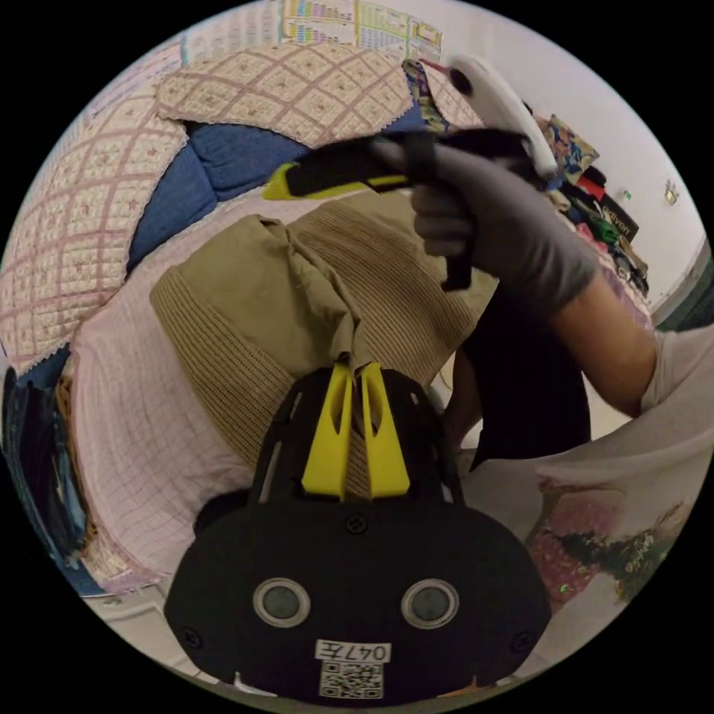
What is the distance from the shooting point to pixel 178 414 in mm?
238

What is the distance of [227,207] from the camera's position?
0.50m

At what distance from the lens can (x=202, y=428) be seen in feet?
0.77

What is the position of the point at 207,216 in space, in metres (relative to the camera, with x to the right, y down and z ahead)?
(-0.528, -0.507, 0.491)

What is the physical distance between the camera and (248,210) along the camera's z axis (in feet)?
1.44

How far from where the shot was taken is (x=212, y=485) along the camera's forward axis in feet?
0.75

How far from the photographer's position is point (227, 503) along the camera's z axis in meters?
0.23

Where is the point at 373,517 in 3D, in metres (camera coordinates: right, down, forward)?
(0.004, 0.042, 0.049)

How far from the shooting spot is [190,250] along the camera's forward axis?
0.37 m

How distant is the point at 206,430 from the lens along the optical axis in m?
0.24

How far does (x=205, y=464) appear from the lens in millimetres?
223
